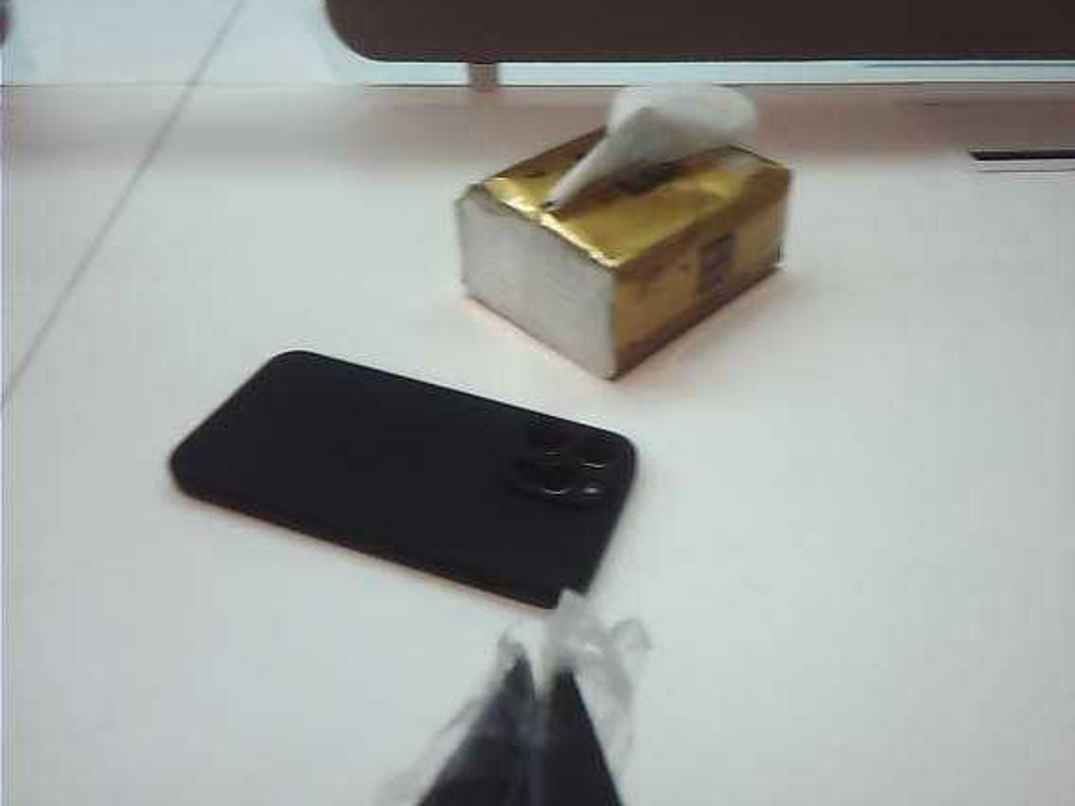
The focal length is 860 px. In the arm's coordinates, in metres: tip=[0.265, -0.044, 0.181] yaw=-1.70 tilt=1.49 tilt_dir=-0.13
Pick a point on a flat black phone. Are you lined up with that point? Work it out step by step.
Flat black phone: at (402, 470)
Going straight down, the gripper lands: below the picture
Error right in the picture ≈ -0.070 m
Error up in the picture ≈ 0.181 m
Picture right, in the arm's axes = (cos(yaw), sin(yaw)) = (cos(-1.70), sin(-1.70)) = (-0.129, -0.992)
Picture up, in the arm's axes = (-sin(yaw), cos(yaw)) = (0.992, -0.129)
Move = error right × picture right + error up × picture up = -0.070 × (-0.129, -0.992) + 0.181 × (0.992, -0.129) = (0.189, 0.046) m
Target = tip + move = (0.265, -0.044) + (0.189, 0.046) = (0.454, 0.002) m
Distance to move = √(0.189² + 0.046²) = 0.195 m
Lined up (within 0.02 m)? 0.195 ≥ 0.02, so no
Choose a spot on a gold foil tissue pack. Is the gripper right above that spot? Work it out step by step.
Gold foil tissue pack: at (625, 248)
Going straight down, the gripper lands: below the picture
Error right in the picture ≈ 0.011 m
Error up in the picture ≈ 0.260 m
Picture right, in the arm's axes = (cos(yaw), sin(yaw)) = (cos(-1.70), sin(-1.70)) = (-0.129, -0.992)
Picture up, in the arm's axes = (-sin(yaw), cos(yaw)) = (0.992, -0.129)
Move = error right × picture right + error up × picture up = 0.011 × (-0.129, -0.992) + 0.260 × (0.992, -0.129) = (0.257, -0.044) m
Target = tip + move = (0.265, -0.044) + (0.257, -0.044) = (0.522, -0.088) m
Distance to move = √(0.257² + (-0.044)²) = 0.261 m
Lined up (within 0.02 m)? 0.261 ≥ 0.02, so no
